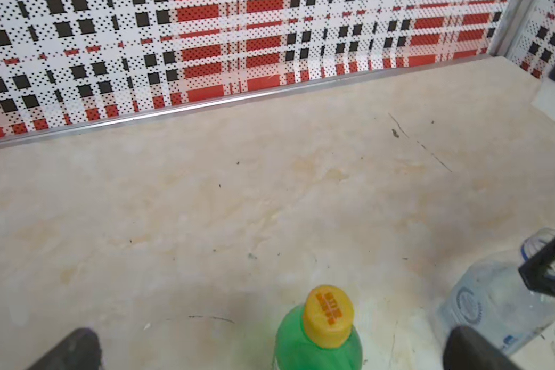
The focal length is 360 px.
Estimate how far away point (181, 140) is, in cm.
55.9
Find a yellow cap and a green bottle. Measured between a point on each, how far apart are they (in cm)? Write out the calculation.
Yellow cap: pixel (329, 305), depth ≈ 21.8 cm
Green bottle: pixel (319, 352), depth ≈ 22.6 cm
Offset across the image ≈ 3.2 cm
Depth offset = 22.6 - 21.8 = 0.8 cm
Total distance = sqrt(offset across the image^2 + depth offset^2) = sqrt(3.2^2 + 0.8^2) = 3.3 cm
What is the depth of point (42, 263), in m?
0.405
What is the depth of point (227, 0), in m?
0.580
